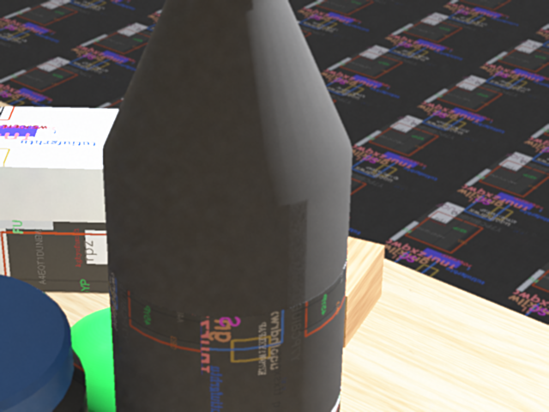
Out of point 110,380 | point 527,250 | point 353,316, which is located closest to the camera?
point 110,380

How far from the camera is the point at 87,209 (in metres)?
0.67

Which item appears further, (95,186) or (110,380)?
(95,186)

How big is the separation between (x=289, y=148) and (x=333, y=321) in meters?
0.07

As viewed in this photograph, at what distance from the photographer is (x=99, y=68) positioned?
2375mm

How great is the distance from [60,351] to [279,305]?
0.07 metres

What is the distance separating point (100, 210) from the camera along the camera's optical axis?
66.6 cm

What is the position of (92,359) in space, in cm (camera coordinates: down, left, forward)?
(6.0, 7.1, 54.3)

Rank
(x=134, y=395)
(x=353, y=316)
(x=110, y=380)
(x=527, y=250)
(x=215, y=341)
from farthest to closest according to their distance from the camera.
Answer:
(x=527, y=250) > (x=353, y=316) > (x=110, y=380) > (x=134, y=395) > (x=215, y=341)

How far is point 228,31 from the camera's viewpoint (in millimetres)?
386

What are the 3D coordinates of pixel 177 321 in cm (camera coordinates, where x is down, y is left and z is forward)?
(3.4, 2.9, 41.4)

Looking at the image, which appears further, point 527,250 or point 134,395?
point 527,250

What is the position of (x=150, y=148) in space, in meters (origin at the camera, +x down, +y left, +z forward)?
(-0.016, 0.035, 0.397)

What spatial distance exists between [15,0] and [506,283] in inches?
48.67

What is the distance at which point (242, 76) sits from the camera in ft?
1.27

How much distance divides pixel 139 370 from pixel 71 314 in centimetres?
24.7

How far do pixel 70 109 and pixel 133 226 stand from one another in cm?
31.0

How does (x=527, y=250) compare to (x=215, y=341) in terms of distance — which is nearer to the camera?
(x=215, y=341)

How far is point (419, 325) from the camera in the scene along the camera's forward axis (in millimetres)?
670

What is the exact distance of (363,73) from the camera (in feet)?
7.78

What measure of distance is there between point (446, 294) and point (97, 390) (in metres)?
0.22

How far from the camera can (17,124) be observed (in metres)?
0.69

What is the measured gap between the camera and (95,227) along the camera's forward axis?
2.199ft
